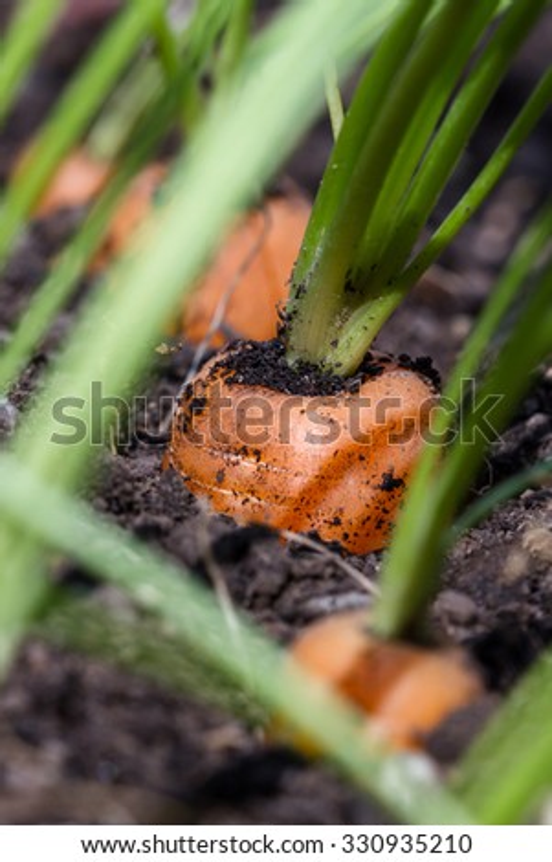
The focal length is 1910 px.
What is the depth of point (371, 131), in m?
0.272
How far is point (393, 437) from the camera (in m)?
0.296
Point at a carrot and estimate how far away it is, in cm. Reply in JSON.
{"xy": [305, 450], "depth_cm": 29.2}
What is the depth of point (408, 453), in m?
0.297
